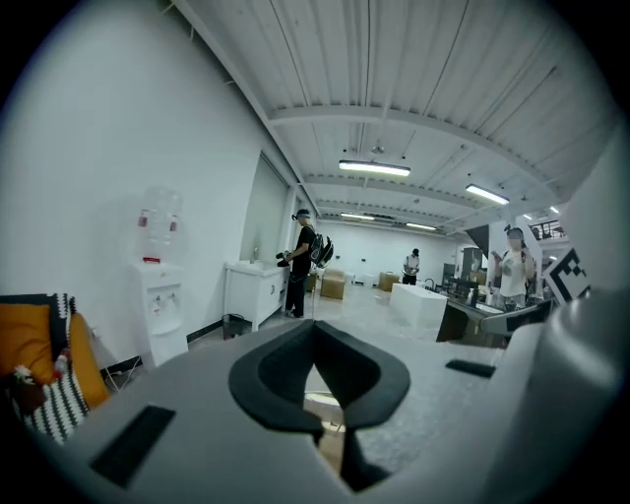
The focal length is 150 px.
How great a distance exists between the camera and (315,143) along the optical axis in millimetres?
2256

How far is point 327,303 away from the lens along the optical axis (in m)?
3.183

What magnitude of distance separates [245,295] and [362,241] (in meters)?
4.242

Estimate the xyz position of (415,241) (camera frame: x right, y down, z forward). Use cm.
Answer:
(366.9, -29.5, 467.6)

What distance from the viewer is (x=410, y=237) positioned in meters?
4.700

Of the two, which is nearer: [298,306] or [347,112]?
[347,112]

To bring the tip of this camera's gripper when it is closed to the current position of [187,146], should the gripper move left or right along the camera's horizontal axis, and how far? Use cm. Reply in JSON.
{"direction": "left", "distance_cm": 105.2}

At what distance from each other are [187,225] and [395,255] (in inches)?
212.65

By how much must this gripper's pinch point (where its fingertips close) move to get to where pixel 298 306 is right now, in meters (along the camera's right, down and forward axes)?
(-0.217, 0.835, 2.140)

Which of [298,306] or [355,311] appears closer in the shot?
[298,306]

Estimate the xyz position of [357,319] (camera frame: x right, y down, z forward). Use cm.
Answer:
(81.8, 124.7, 247.9)

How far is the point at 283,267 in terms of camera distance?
2.189 meters

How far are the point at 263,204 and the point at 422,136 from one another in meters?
2.743

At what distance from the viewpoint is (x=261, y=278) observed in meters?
1.562

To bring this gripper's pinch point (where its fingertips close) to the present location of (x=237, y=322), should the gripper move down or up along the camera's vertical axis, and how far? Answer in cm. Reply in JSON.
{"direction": "down", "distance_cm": 72.5}

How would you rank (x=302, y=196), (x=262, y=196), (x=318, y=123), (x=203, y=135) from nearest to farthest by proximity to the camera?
(x=203, y=135) → (x=318, y=123) → (x=262, y=196) → (x=302, y=196)

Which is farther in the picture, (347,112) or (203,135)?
(347,112)

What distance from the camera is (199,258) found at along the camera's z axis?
1.252 m

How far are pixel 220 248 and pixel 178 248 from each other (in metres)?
0.503

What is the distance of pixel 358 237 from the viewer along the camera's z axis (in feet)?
16.225

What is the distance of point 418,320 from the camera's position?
7.253 feet

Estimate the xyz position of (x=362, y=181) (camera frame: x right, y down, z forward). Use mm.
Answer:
(1180, -1598, 3214)

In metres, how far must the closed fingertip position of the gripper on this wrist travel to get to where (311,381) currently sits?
1.396

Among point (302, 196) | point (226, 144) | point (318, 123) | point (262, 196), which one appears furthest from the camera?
point (302, 196)

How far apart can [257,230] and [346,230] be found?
3349mm

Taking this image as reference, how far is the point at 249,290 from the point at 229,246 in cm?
58.2

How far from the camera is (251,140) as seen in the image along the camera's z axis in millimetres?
1647
